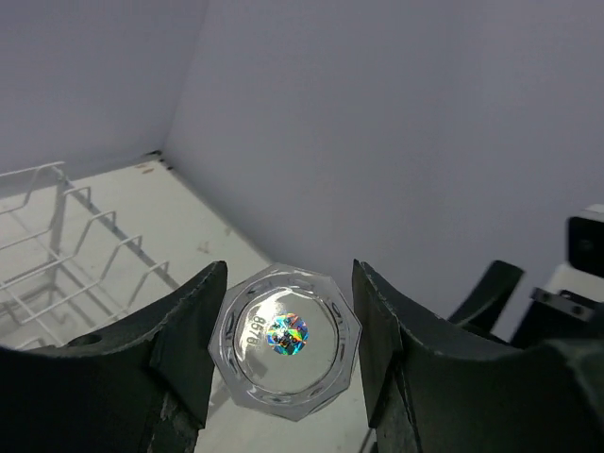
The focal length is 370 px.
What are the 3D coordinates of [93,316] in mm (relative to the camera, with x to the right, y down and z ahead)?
(-315, 128, 536)

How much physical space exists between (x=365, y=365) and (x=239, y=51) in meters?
0.731

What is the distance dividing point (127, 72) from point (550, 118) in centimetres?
69.5

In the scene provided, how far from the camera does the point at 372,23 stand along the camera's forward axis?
58.4 cm

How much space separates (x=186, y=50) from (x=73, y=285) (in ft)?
1.612

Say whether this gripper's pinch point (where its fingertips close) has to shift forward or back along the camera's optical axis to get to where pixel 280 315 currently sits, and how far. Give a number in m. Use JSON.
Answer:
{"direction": "back", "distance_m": 0.028}

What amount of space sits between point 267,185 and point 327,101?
224mm

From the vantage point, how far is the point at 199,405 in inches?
4.27

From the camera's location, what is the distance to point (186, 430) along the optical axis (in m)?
0.097

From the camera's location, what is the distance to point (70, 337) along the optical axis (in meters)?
0.501

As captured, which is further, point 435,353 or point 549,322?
point 549,322

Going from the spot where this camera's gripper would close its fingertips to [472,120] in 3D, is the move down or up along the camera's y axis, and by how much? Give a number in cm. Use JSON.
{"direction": "up", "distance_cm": 19.2}

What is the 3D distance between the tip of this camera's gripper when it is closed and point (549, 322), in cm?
19.8

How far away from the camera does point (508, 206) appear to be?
576 mm

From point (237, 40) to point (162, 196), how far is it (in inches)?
13.89

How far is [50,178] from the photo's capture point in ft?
2.208

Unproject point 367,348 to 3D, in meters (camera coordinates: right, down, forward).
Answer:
(0.020, 0.040, 0.123)

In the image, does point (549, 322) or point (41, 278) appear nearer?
point (549, 322)

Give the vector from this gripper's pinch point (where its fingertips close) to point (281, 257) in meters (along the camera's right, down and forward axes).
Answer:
(-0.051, 0.038, 0.690)

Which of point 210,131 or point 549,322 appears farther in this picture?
point 210,131

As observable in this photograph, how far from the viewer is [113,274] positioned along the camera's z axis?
0.600 metres

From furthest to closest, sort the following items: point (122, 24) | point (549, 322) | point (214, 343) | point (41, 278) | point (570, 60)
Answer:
point (122, 24)
point (41, 278)
point (570, 60)
point (549, 322)
point (214, 343)

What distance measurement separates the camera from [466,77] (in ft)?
1.791

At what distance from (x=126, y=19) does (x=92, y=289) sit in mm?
435

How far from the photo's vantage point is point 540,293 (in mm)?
250

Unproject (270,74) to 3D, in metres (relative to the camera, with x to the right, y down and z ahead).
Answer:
(-0.072, -0.298, 0.702)

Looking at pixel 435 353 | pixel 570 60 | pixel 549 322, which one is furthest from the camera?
pixel 570 60
